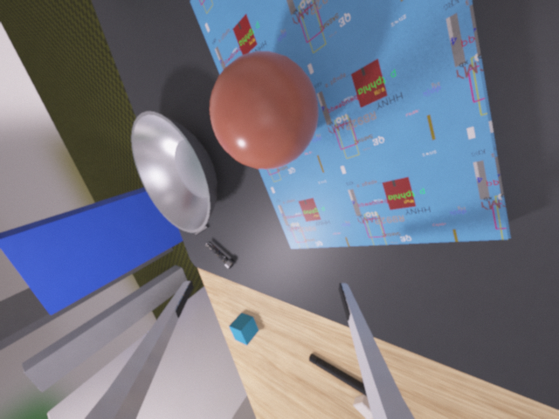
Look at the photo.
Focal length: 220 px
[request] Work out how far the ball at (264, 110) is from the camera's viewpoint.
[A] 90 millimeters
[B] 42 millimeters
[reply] A
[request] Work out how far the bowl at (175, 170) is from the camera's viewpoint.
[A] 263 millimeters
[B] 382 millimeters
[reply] A
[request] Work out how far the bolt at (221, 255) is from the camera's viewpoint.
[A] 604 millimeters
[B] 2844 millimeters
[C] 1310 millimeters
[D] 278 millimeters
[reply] D
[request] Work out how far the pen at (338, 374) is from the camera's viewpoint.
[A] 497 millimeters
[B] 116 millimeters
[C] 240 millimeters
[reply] C
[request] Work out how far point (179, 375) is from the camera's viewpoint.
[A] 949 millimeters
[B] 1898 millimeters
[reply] A
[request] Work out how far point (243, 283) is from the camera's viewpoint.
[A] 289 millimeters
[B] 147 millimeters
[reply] A
